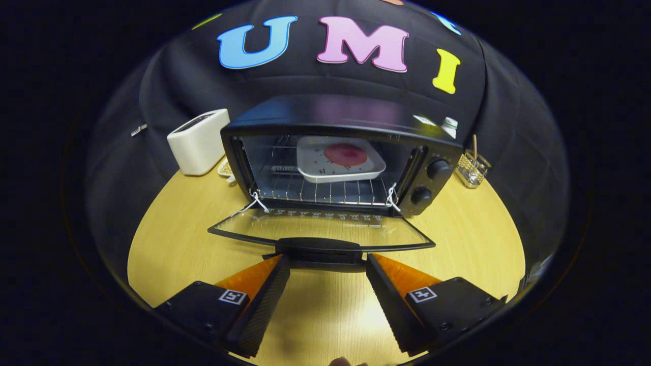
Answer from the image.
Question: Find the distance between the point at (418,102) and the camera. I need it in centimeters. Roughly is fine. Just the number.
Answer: 56

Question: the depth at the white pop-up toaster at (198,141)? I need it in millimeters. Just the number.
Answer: 314

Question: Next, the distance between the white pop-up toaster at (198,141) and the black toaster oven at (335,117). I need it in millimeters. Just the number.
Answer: 371

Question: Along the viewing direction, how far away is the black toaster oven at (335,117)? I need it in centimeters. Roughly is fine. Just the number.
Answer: 19

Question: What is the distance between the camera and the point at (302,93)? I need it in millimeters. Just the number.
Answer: 530

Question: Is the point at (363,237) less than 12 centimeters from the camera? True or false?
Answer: False

